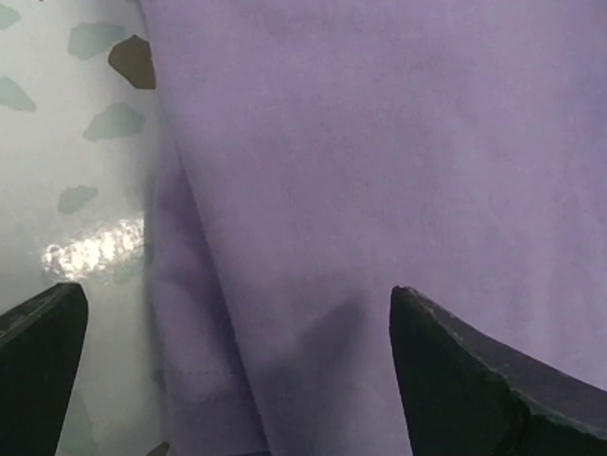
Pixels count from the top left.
**Question:** Checking: how far is the hem at (214, 426) from my camera right now?
[A] 6.0 in
[B] 3.4 in
**Answer:** [A]

